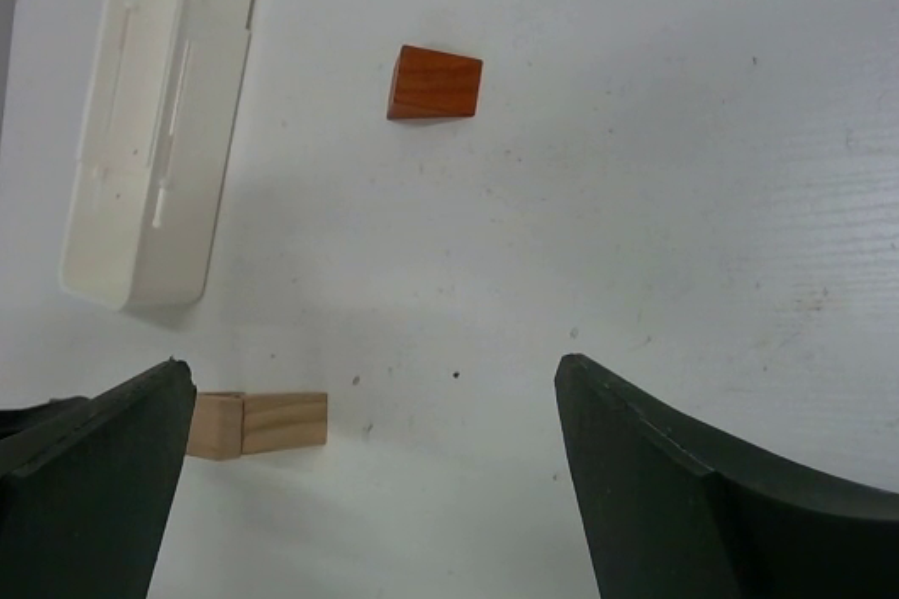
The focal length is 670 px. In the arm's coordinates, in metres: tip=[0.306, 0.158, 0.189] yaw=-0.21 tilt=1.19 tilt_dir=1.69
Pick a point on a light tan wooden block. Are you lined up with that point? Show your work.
Light tan wooden block: at (279, 419)
Going straight down, the gripper lands at: (638, 392)
Error right in the picture ≈ -0.177 m
Error up in the picture ≈ -0.009 m
Picture right, in the arm's axes = (cos(yaw), sin(yaw)) = (cos(-0.21), sin(-0.21)) = (0.978, -0.208)
Picture up, in the arm's axes = (-sin(yaw), cos(yaw)) = (0.208, 0.978)
Move = error right · picture right + error up · picture up = -0.177 · (0.978, -0.208) + (-0.009) · (0.208, 0.978) = (-0.175, 0.028) m
New position = tip + move = (0.306, 0.158) + (-0.175, 0.028) = (0.131, 0.186) m
Length of the move = √((-0.175)² + 0.028²) = 0.177 m
Lined up (within 0.02 m)? 0.177 ≥ 0.02, so no
